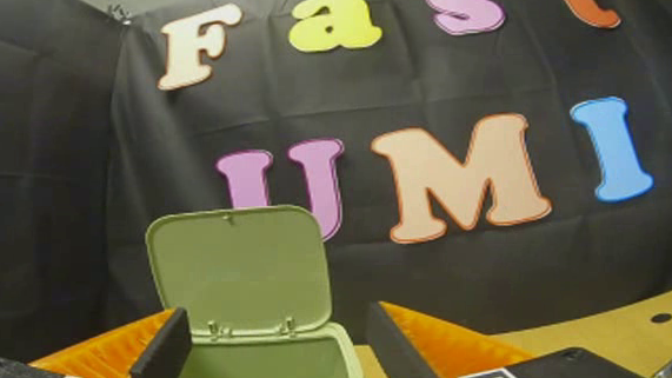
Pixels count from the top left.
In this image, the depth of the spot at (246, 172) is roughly eight hundred forty-two millimetres.
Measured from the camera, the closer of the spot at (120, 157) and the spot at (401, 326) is the spot at (401, 326).
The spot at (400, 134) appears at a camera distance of seven hundred eighty-two millimetres.
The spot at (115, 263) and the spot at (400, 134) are eight hundred thirty-seven millimetres apart.
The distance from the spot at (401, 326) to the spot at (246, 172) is seven hundred fifty-four millimetres.
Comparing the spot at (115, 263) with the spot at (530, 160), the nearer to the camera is the spot at (530, 160).
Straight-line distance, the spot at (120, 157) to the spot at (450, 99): eight hundred eighty-nine millimetres.
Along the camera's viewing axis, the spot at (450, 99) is seven hundred eighty-three millimetres out.
